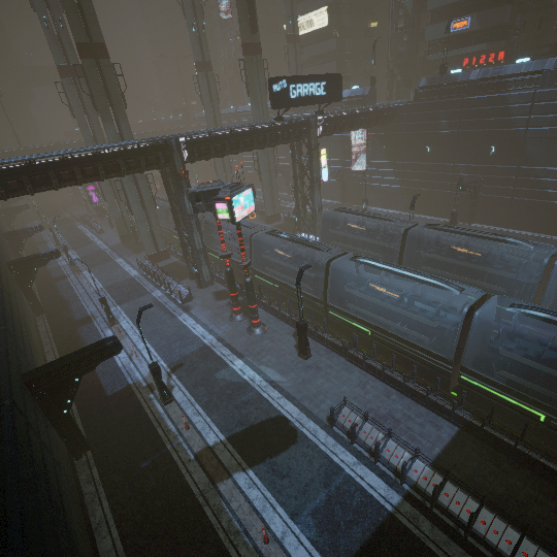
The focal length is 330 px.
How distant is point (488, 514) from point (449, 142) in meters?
34.6

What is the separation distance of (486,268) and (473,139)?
66.8 feet

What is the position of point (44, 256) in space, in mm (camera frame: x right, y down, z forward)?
(-18932, -1735, 27296)

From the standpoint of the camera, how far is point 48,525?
26.6 feet

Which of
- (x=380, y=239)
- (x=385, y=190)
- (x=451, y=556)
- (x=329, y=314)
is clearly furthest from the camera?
(x=385, y=190)

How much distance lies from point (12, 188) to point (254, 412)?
18.5 m

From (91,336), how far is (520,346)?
2626 centimetres

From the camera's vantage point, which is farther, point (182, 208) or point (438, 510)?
point (182, 208)

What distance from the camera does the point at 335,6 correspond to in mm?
53297

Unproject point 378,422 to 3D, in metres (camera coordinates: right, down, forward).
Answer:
(4.17, 6.02, 13.42)

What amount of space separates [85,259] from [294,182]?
26.3 meters

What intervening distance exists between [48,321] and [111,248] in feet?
56.4

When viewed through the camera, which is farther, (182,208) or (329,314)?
(182,208)

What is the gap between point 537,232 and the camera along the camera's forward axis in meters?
31.3

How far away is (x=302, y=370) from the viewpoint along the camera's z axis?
18367mm

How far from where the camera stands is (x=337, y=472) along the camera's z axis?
507 inches

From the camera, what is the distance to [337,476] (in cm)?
1276

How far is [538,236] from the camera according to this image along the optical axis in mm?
30451

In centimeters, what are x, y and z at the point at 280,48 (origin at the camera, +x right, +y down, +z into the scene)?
(46, -5219, 7802)

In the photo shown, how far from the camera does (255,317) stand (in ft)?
71.5

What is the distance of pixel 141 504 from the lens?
12.7 meters

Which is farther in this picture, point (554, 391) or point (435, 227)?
point (435, 227)

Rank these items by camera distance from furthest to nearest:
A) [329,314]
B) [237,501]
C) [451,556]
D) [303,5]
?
[303,5] → [329,314] → [237,501] → [451,556]
